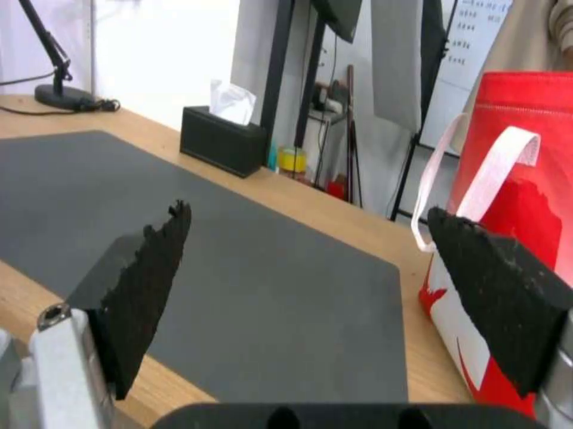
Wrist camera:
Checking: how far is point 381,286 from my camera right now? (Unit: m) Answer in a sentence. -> The depth is 0.514 m.
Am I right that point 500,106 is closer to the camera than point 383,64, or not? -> Yes.
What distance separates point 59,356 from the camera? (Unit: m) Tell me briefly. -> Roughly 0.063 m.
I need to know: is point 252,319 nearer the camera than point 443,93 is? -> Yes.
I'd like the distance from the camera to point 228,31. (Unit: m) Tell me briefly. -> 0.851 m from the camera.
